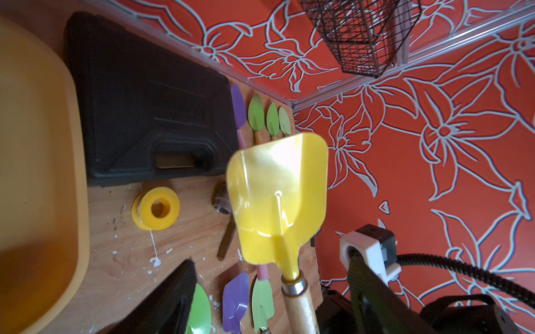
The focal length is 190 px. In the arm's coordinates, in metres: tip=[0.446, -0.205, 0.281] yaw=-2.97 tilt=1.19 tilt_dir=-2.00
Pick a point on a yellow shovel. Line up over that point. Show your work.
Yellow shovel: pixel (277, 172)
Spot straight below the gripper: (104, 256)
Gap right in the image ≈ 0.021 m
Gap up in the image ≈ 0.055 m
Image right, in the arm's axes = (cos(yaw), sin(yaw)) = (cos(-2.97), sin(-2.97)) = (-0.985, -0.171)
Image up, in the arm's axes = (-sin(yaw), cos(yaw)) = (0.171, -0.985)
Move = gap right * image right + gap up * image up = 0.021 * (-0.985, -0.171) + 0.055 * (0.171, -0.985) = (-0.011, -0.058) m
Target = tip + move = (0.446, -0.205) + (-0.011, -0.058) = (0.435, -0.263) m
Length of the move = sqrt((-0.011)^2 + (-0.058)^2) = 0.059 m
Lined up before the move (within 0.02 m)? 0.059 >= 0.02, so no
